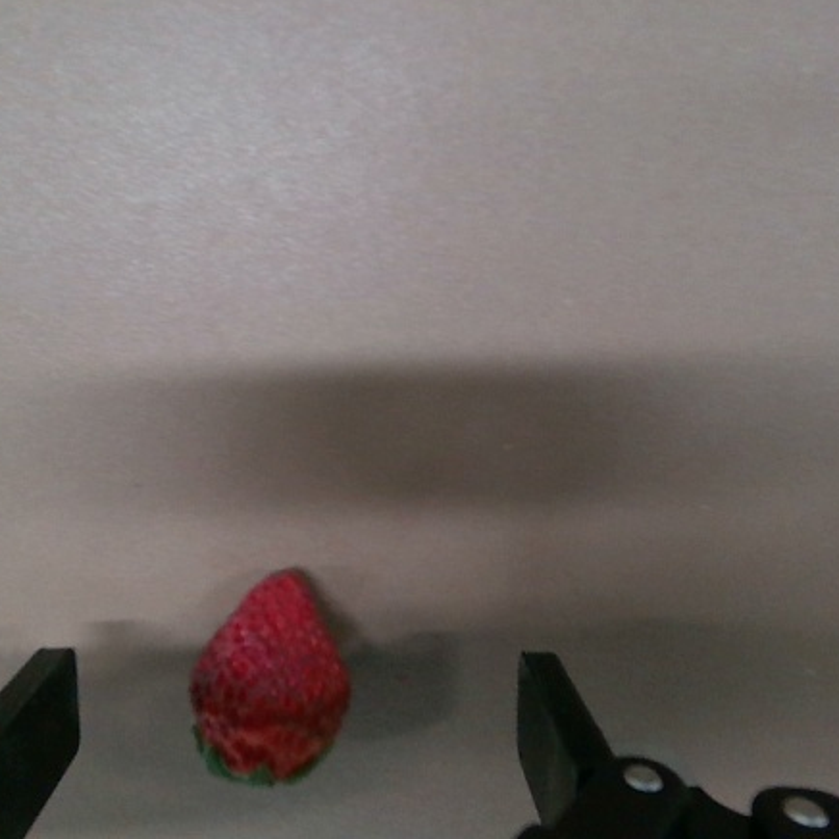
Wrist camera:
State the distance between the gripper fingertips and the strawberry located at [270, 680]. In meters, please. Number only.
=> 0.024
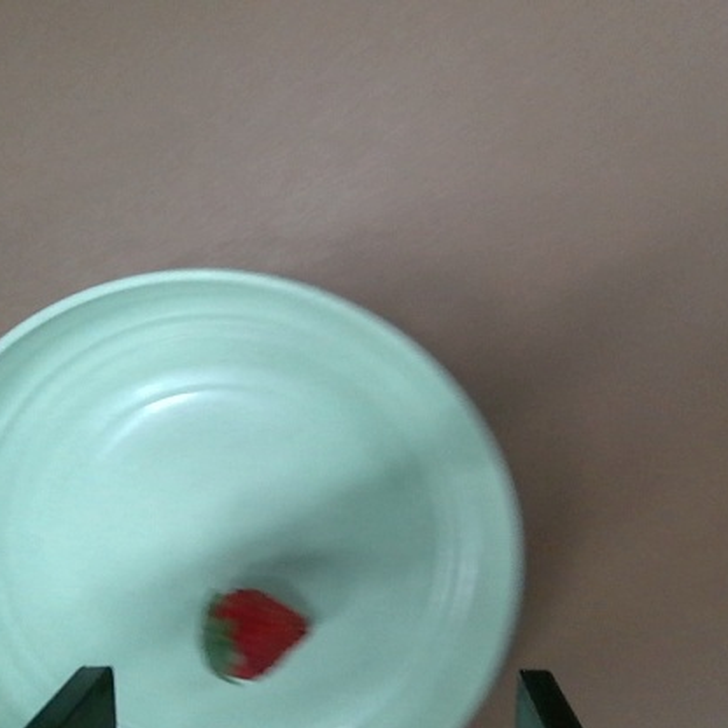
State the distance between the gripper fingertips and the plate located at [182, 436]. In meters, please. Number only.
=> 0.097
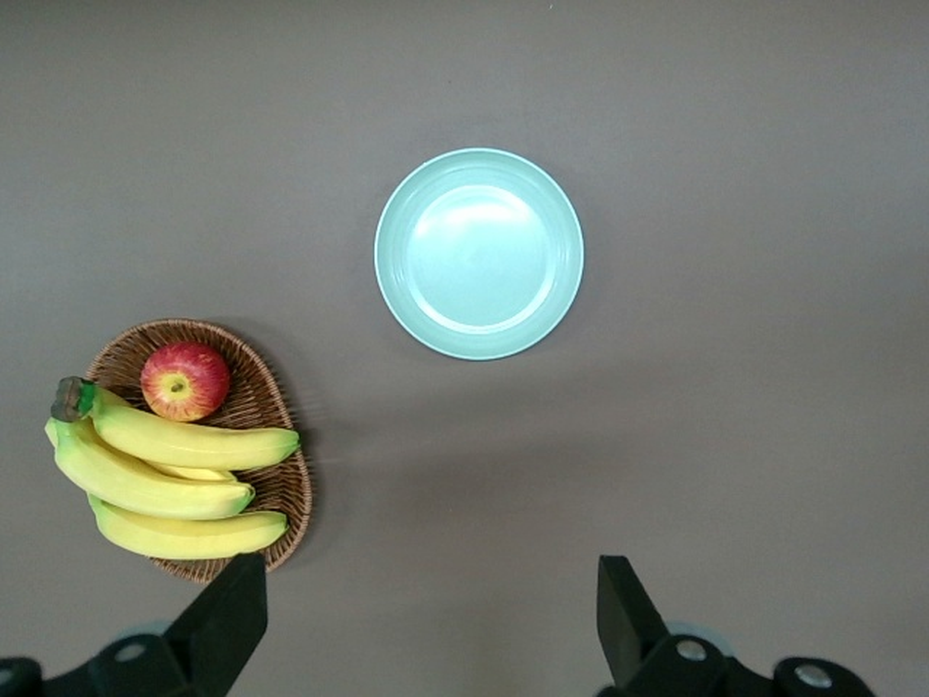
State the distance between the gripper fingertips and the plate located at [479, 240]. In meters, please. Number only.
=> 0.421
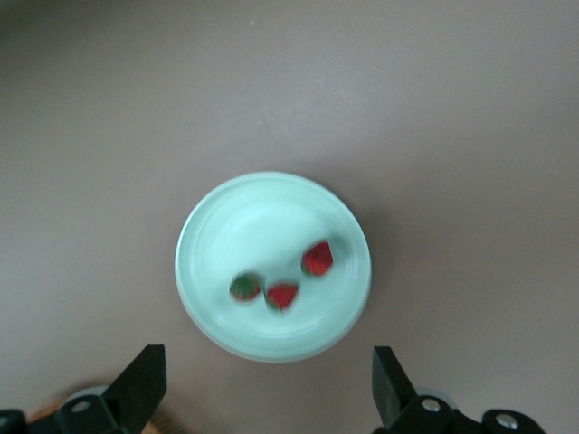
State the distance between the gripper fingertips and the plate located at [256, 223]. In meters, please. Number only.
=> 0.210
